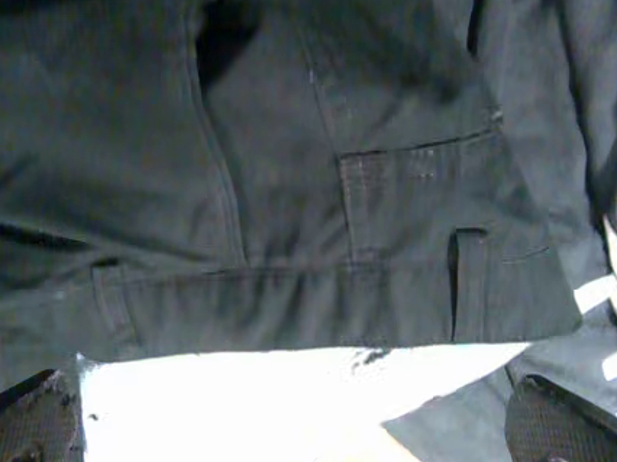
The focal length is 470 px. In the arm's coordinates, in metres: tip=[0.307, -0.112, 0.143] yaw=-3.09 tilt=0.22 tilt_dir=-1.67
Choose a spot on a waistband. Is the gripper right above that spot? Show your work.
Waistband: pixel (309, 278)
Where the gripper would land: (282, 236)
Error right in the picture ≈ 0.013 m
Error up in the picture ≈ -0.021 m
Picture right, in the arm's axes = (cos(yaw), sin(yaw)) = (cos(-3.09), sin(-3.09)) = (-0.999, -0.052)
Picture up, in the arm's axes = (-sin(yaw), cos(yaw)) = (0.052, -0.999)
Move = error right × picture right + error up × picture up = 0.013 × (-0.999, -0.052) + (-0.021) × (0.052, -0.999) = (-0.014, 0.020) m
Goal = tip + move = (0.307, -0.112) + (-0.014, 0.020) = (0.293, -0.092) m
Distance to move = √((-0.014)² + 0.020²) = 0.024 m
Lined up (within 0.02 m)? 0.024 ≥ 0.02, so no
